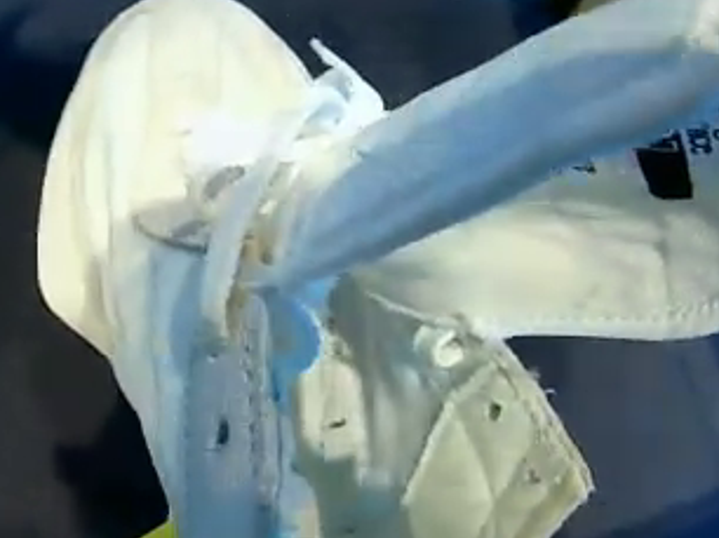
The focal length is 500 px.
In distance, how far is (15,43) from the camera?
9.36 inches

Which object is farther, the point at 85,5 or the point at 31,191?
the point at 85,5

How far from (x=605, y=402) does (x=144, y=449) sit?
0.860ft

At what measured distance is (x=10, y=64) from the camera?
233 mm

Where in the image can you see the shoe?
[402, 433]

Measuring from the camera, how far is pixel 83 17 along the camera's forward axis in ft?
0.83

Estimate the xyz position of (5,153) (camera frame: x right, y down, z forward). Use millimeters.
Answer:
(-189, -71, 220)

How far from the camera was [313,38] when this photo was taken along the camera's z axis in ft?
0.92

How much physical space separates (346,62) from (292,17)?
46mm

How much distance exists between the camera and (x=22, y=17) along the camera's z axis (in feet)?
0.80

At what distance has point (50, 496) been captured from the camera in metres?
0.18

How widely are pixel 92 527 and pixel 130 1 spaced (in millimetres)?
310

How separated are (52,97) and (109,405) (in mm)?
179

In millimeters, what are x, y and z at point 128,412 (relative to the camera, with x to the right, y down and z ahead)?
(-106, 67, 205)

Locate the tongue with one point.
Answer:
(565, 142)

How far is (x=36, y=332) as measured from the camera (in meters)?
0.20

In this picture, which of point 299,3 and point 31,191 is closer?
point 31,191

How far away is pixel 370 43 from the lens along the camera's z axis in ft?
0.95
